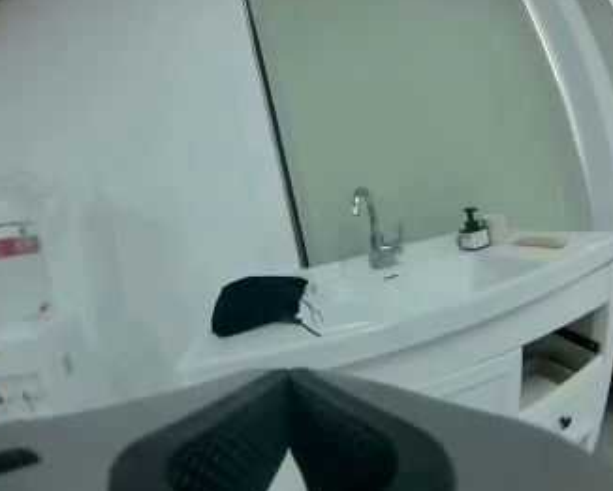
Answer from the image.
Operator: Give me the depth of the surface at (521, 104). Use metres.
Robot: Roughly 1.087 m.
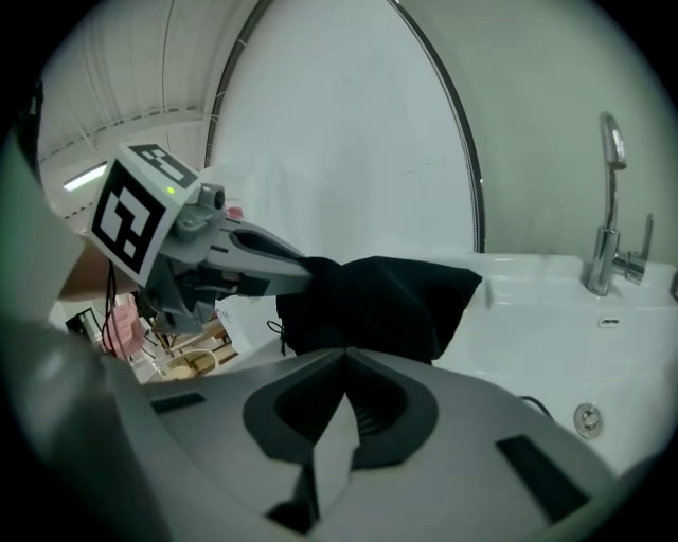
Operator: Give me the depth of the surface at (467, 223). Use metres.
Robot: Roughly 0.263 m.
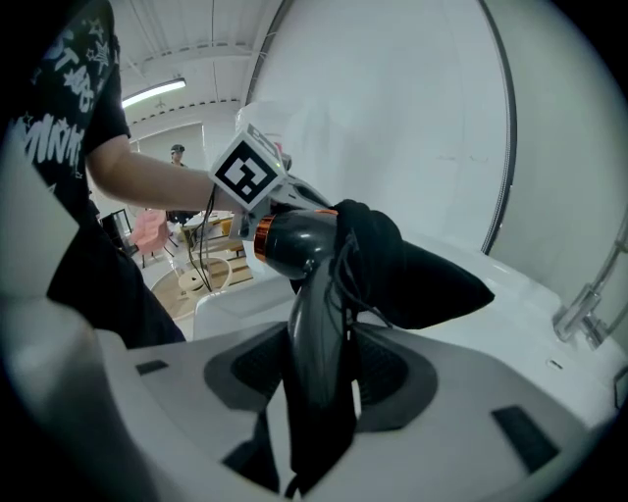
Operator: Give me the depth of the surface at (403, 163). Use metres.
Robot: Roughly 0.346 m.
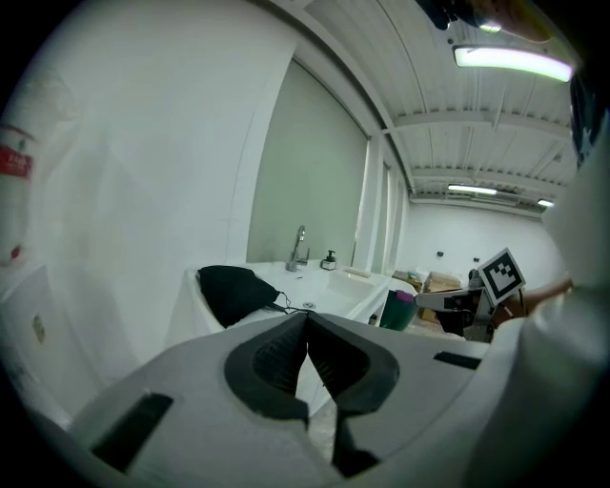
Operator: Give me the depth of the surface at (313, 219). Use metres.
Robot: Roughly 1.144 m.
